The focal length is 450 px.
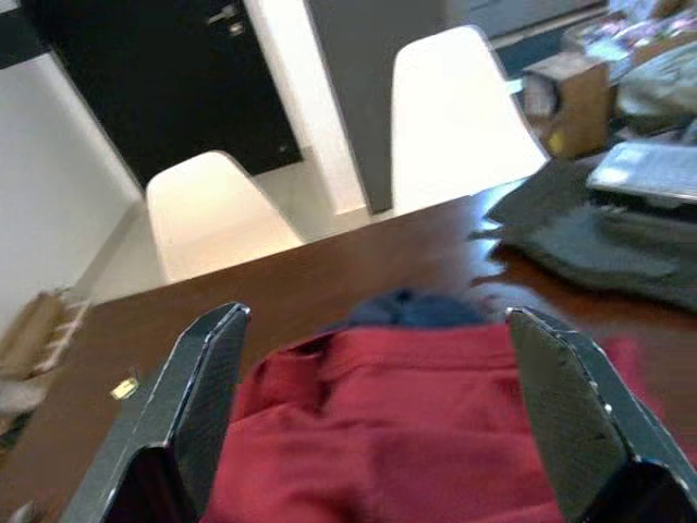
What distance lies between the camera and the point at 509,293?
0.491 meters

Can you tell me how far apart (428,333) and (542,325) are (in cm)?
13.6

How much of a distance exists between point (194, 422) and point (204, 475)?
0.011 metres

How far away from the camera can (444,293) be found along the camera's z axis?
1.703ft

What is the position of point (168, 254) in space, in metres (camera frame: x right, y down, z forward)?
(-0.448, -0.012, 1.097)

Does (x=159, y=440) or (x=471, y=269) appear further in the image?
(x=471, y=269)

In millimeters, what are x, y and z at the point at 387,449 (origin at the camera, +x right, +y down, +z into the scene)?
(15, 74, 172)

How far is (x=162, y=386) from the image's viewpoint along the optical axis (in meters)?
0.075

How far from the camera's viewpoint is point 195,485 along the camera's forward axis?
0.074 metres

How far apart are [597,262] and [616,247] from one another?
3.3 centimetres

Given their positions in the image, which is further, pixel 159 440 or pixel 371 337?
pixel 371 337

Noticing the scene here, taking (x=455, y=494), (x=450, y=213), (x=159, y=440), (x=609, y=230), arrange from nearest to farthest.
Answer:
(x=159, y=440), (x=455, y=494), (x=609, y=230), (x=450, y=213)

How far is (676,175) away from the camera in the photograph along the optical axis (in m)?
0.459

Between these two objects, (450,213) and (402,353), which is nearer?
(402,353)

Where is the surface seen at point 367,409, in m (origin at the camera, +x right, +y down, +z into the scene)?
(0.008, 0.064, 0.191)

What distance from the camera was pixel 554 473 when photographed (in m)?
0.084

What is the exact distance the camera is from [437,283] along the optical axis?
0.537 meters

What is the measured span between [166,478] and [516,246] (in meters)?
0.536

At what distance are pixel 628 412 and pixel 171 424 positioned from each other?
0.236ft

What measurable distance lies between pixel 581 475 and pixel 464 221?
0.563 metres

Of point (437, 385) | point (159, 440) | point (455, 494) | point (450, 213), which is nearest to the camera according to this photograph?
point (159, 440)

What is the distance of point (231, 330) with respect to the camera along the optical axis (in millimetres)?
97

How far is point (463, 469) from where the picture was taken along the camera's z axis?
6.62 inches
